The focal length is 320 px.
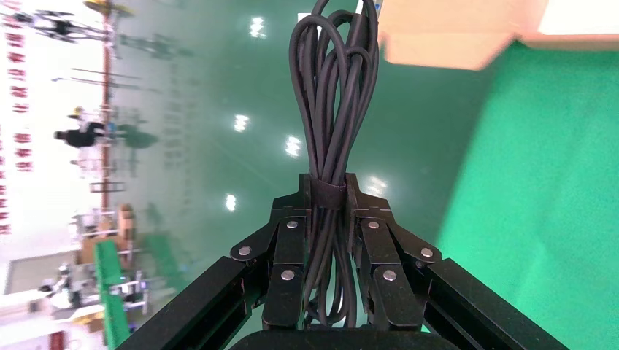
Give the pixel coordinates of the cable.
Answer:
[331, 109]

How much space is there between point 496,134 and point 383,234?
0.374m

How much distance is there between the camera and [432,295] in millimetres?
102

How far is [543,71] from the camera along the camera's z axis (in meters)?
0.369

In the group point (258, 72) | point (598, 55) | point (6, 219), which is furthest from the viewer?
point (6, 219)

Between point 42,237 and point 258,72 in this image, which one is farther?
point 42,237

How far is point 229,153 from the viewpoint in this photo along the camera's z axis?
3.438ft

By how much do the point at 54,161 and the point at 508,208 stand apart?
5638 millimetres

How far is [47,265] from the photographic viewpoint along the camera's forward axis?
4.844m

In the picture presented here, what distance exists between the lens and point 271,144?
840 millimetres

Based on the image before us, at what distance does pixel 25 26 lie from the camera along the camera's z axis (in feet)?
12.959

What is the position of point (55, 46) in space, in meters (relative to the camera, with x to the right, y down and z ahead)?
(-3.343, -1.742, 4.133)

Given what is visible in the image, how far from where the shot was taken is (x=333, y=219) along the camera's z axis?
0.156 m

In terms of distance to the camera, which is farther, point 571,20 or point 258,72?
point 258,72

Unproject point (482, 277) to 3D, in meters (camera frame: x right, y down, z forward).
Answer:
(0.236, 0.136, 0.434)

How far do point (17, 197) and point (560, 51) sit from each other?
595.2cm

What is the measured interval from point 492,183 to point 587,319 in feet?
0.586

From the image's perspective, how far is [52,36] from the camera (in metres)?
4.090
